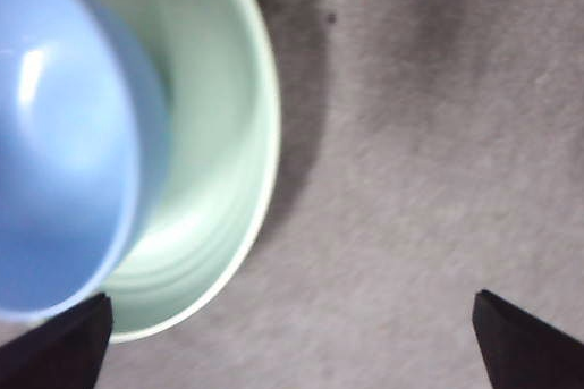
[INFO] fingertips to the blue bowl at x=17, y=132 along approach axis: 13.0 centimeters.
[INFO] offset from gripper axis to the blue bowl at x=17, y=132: 12.9 centimeters to the left, then 0.8 centimeters up.
